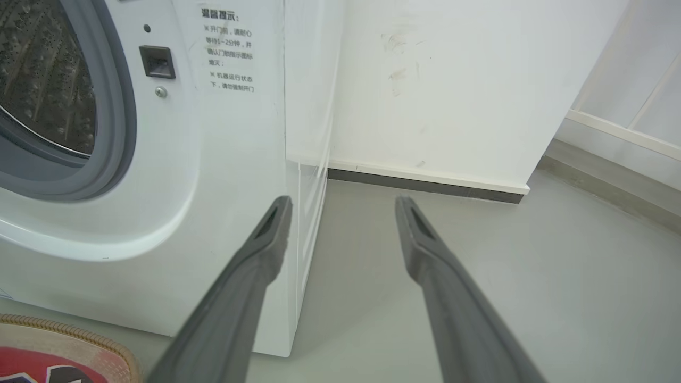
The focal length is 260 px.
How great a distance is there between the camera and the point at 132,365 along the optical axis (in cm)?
30.8

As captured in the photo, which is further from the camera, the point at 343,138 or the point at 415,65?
the point at 343,138

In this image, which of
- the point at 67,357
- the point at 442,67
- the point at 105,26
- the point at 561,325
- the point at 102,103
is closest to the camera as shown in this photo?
the point at 105,26

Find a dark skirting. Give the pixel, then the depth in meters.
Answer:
[425, 185], 0.914 meters

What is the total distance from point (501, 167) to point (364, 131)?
0.47m

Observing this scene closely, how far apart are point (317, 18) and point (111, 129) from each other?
21.8 cm

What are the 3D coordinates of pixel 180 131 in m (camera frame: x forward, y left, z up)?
(0.225, 0.137, 0.049)

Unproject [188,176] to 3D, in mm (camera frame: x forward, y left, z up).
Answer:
(244, 140, 10)

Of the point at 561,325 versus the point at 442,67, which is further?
the point at 442,67

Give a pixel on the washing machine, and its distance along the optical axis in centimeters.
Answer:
[229, 133], 20.1 centimeters

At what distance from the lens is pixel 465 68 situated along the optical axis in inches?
27.71

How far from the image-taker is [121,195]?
0.28 metres

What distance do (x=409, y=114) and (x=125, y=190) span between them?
0.71 m

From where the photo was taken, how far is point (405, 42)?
68.6 centimetres

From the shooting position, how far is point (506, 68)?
27.24 inches

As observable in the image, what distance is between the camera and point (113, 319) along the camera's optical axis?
43.0 cm

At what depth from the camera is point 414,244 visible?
0.09 metres

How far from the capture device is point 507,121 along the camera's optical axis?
0.77 meters

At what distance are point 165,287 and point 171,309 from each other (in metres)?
0.06
